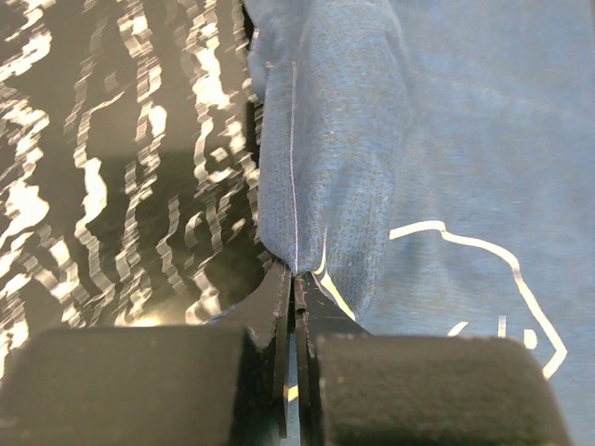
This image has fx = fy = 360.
point column 511, row 109 camera distance: 39.4 cm
which nearer point column 195, row 265 vs point column 235, row 38: point column 195, row 265
deeper of point column 569, row 181 and point column 77, row 303: point column 569, row 181
measured depth of point column 227, row 94: 34.5 cm
lens-to-point column 172, row 173 distance: 32.0 cm
point column 77, row 303 ↔ point column 569, row 181 distance: 49.2 cm
